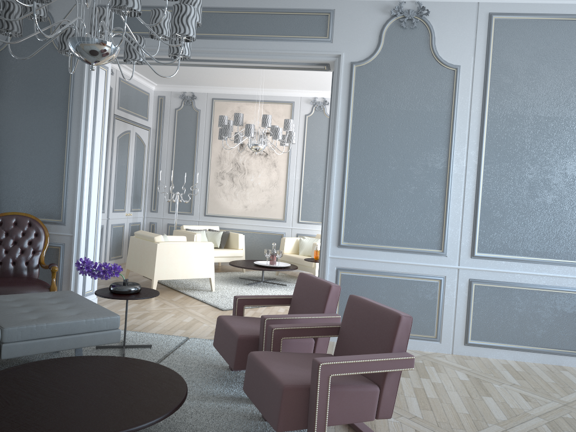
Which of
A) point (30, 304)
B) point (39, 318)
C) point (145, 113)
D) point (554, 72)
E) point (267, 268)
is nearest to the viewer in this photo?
point (39, 318)

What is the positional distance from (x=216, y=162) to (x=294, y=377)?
6010mm

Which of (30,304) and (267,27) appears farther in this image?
(267,27)

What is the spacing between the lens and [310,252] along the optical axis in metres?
6.93

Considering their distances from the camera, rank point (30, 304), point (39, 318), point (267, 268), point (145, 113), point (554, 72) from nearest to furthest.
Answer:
point (39, 318) < point (30, 304) < point (554, 72) < point (267, 268) < point (145, 113)

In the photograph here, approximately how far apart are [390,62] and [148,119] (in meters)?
4.92

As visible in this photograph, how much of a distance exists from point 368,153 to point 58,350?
2498 millimetres

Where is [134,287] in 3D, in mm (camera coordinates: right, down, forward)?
(-1008, 527, 3267)

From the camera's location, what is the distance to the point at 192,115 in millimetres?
7805

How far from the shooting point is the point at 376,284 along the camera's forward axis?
3854 millimetres

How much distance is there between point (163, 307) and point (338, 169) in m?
2.13

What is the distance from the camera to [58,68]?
4.19 meters

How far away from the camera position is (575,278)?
367 cm

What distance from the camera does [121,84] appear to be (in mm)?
6832

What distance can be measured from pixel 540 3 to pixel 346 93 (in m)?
1.56

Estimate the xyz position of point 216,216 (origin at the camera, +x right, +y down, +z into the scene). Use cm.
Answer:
(-111, 14, 775)

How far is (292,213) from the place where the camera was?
7.61 m

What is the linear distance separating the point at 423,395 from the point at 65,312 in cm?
210

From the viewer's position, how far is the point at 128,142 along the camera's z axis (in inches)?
282

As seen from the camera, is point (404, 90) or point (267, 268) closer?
point (404, 90)

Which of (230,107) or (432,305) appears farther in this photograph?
(230,107)

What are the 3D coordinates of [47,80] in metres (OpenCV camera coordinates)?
(-2.03, -1.07, 4.20)

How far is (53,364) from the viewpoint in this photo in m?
2.33
